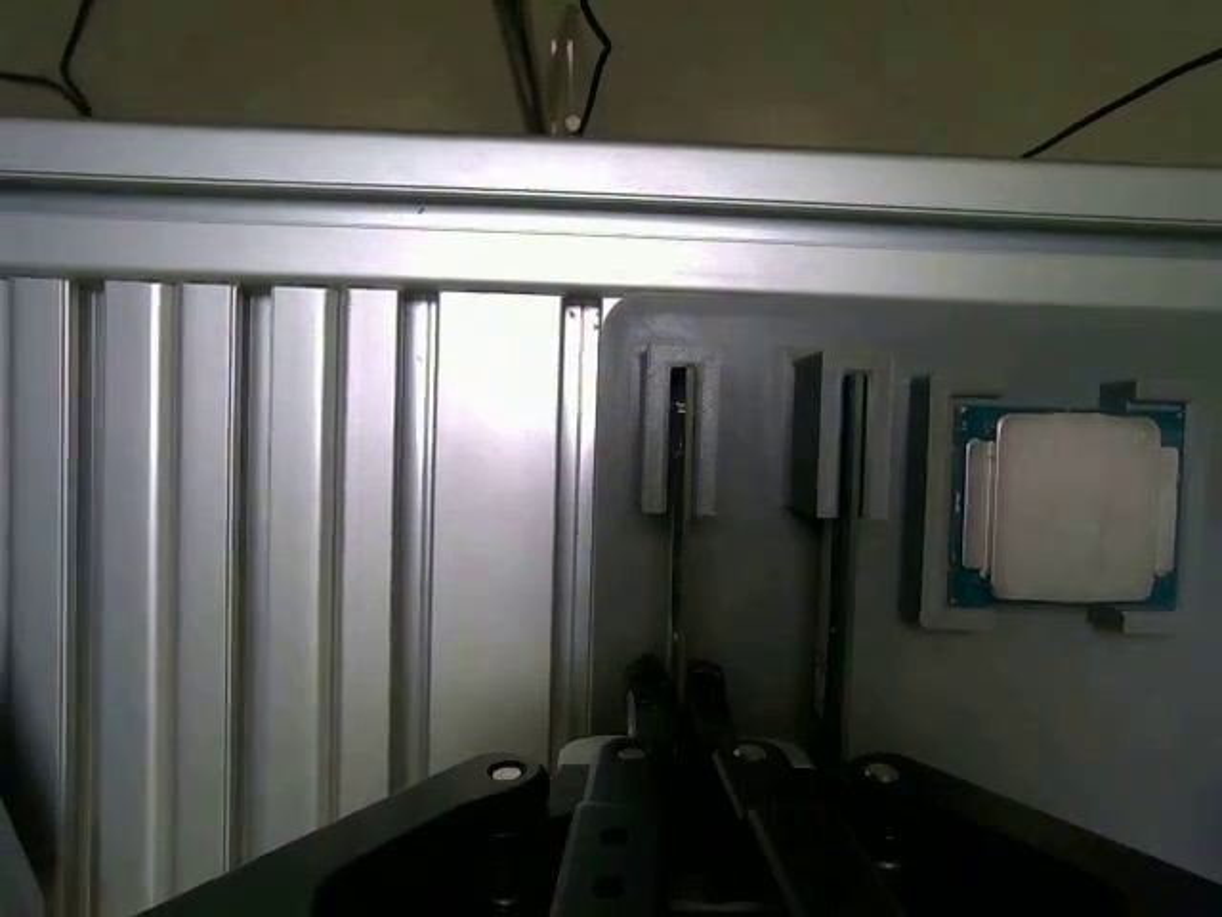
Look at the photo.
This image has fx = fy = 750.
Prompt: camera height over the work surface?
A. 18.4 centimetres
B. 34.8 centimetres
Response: A

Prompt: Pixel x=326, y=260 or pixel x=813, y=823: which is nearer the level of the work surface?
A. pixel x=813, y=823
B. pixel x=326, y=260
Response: B

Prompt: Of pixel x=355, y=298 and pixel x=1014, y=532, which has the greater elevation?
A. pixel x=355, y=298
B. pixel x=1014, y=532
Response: B

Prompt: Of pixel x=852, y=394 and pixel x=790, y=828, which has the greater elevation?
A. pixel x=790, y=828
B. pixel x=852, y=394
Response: A

